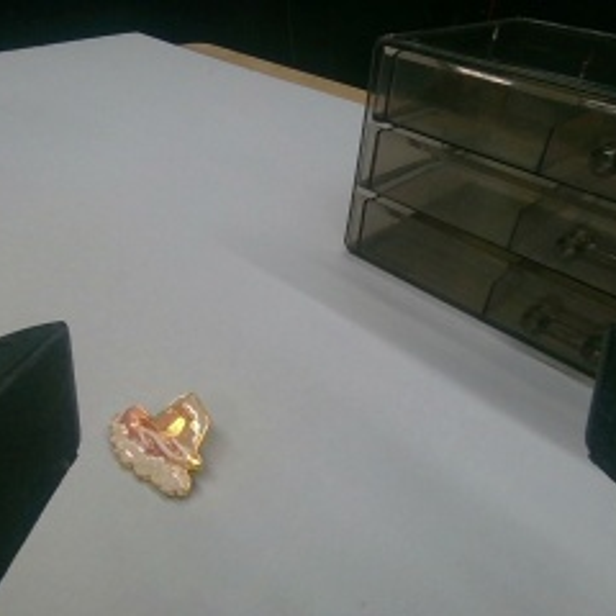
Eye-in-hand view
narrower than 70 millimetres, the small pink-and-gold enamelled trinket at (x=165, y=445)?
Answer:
Yes
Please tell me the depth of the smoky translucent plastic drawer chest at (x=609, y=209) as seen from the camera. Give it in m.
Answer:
0.196 metres
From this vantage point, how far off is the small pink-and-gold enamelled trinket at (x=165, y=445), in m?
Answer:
0.176 metres
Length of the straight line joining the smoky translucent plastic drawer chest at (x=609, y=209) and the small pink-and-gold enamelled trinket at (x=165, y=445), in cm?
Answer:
17.3 centimetres
